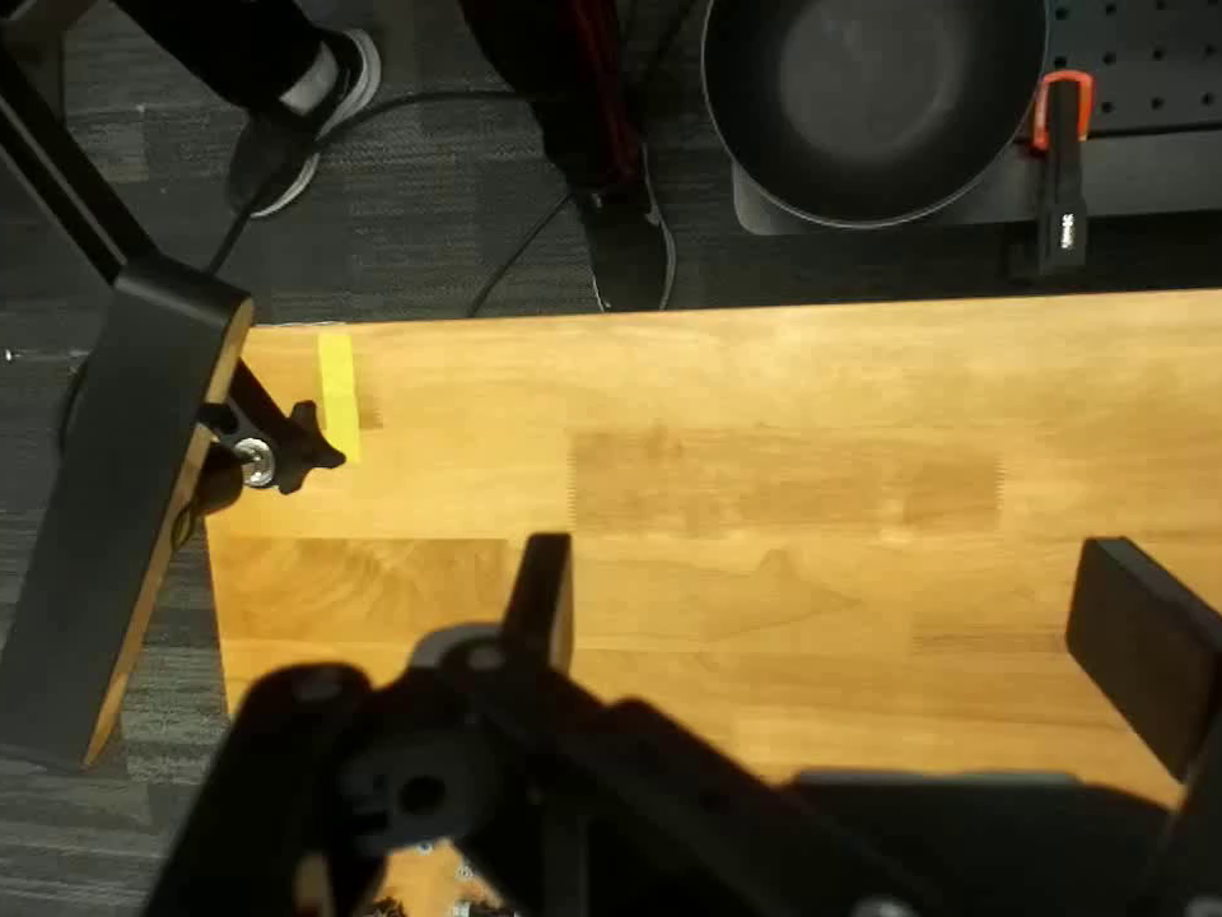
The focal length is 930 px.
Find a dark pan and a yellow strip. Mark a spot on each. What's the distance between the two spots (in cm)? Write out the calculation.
Dark pan: at (876, 88), depth ≈ 55.8 cm
Yellow strip: at (337, 396), depth ≈ 65.5 cm
Gap across the image ≈ 39.5 cm
Depth gap = 65.5 − 55.8 = 9.7 cm
Distance = √(gap across the image² + depth gap²) = √(39.5² + 9.7²) = 40.7 cm
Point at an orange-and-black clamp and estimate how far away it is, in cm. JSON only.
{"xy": [1062, 178], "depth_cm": 51.9}
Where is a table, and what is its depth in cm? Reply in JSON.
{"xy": [777, 382], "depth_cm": 59.0}
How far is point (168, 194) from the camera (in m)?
1.498
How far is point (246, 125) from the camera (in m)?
1.450
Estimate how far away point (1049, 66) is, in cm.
52.7
